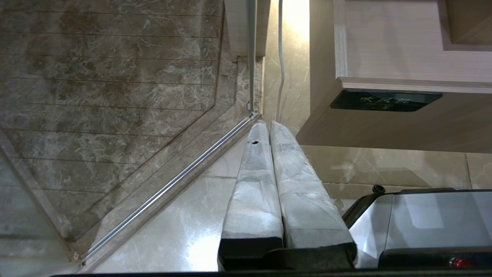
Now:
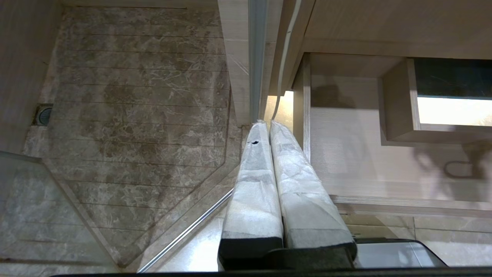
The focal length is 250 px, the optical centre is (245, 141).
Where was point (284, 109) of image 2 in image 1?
[293, 37]
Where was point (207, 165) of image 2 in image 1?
[191, 107]
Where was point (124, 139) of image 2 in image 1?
[84, 77]
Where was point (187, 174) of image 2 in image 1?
[164, 119]
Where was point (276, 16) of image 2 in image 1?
out of view
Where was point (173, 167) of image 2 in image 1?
[147, 111]
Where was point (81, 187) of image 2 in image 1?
[23, 138]
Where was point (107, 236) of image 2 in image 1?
[55, 201]
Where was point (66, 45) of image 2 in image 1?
out of view
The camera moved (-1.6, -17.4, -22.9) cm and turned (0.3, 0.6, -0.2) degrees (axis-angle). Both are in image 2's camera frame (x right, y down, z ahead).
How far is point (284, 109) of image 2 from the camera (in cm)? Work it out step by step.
Same point in image 1: (293, 37)
Lens distortion: small
With the camera's turn undone = (293, 37) rotated by (-0.3, -0.6, 0.2) degrees = (291, 39)
Parallax in y = 39 - 109 = -70 px
Pixels from centre = 39 - 141 = -102 px
Depth = (focal length · move down - pixels from centre · move ahead) / parallax = (250 · (-17.4) - (-102) · (-22.9)) / (-70) = (-4350 - 2335.8) / (-70) = -6685.8 / (-70) = 95.5 cm
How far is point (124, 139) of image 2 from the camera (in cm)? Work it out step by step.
Same point in image 1: (84, 77)
Lens distortion: small
With the camera's turn undone = (84, 77) rotated by (-0.3, -0.6, 0.2) degrees = (81, 77)
Parallax in y = 77 - 139 = -62 px
Pixels from centre = 77 - 141 = -64 px
Depth = (focal length · move down - pixels from centre · move ahead) / parallax = (250 · (-17.4) - (-64) · (-22.9)) / (-62) = (-4350 - 1465.6) / (-62) = -5815.6 / (-62) = 93.8 cm
